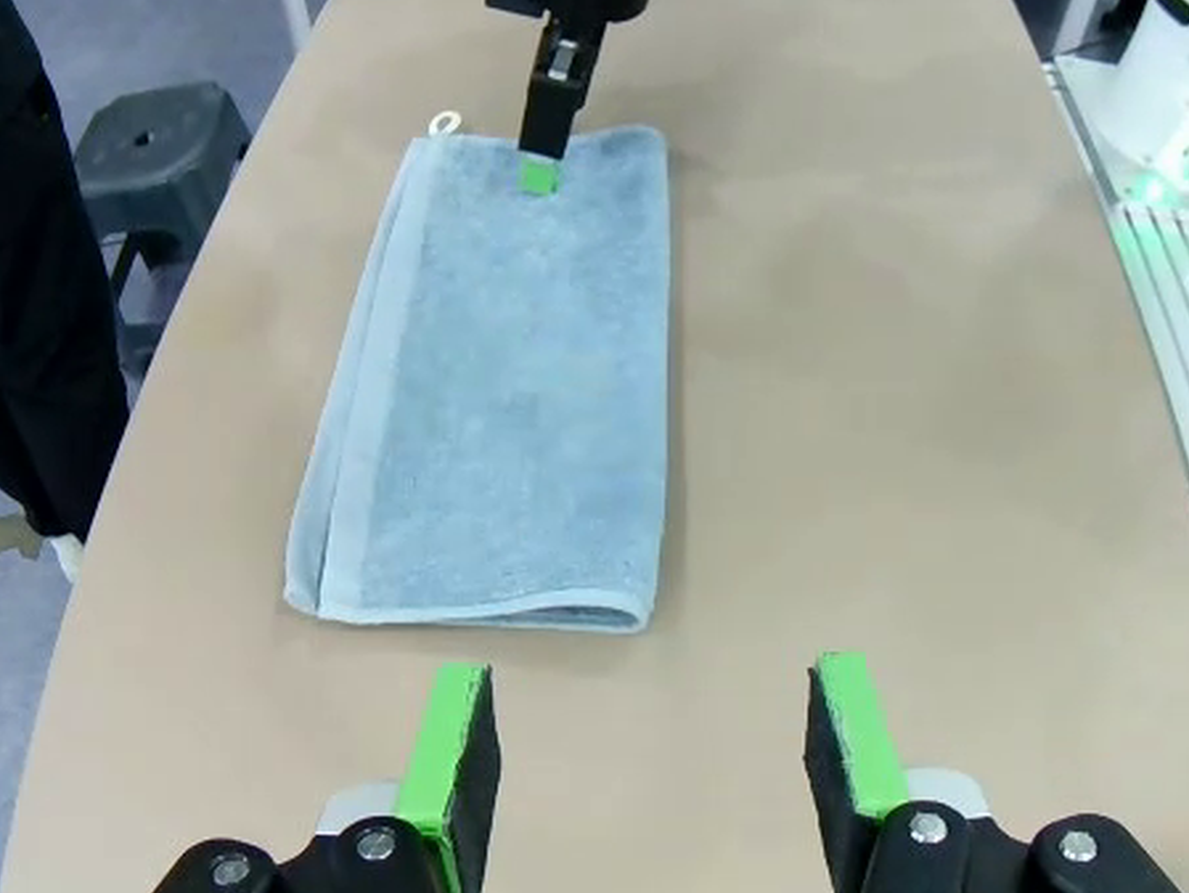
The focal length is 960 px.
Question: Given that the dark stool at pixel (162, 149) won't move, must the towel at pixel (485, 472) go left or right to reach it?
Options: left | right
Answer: left

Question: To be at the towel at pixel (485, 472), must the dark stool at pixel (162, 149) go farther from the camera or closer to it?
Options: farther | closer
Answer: closer

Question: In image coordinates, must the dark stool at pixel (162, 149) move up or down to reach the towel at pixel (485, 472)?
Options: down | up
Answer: down

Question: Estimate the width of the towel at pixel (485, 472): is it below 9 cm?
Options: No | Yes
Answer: No

